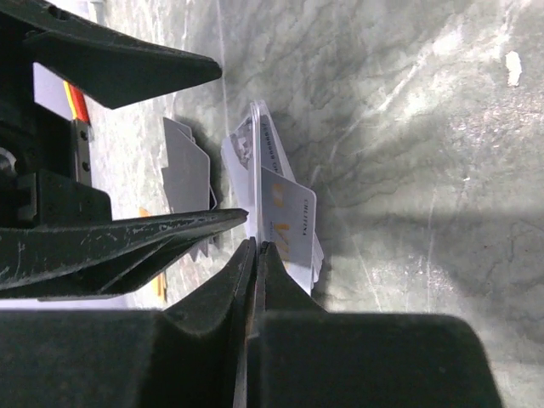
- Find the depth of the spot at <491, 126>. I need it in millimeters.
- 99 mm.
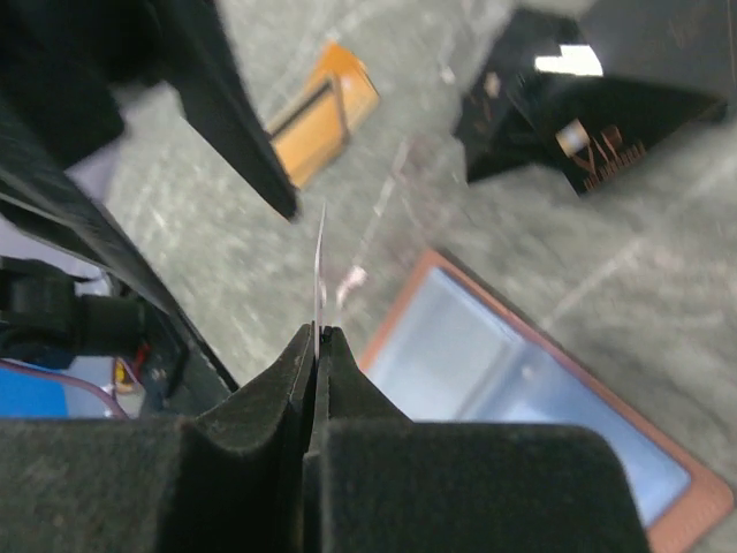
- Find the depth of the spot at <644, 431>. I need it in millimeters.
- 191 mm.
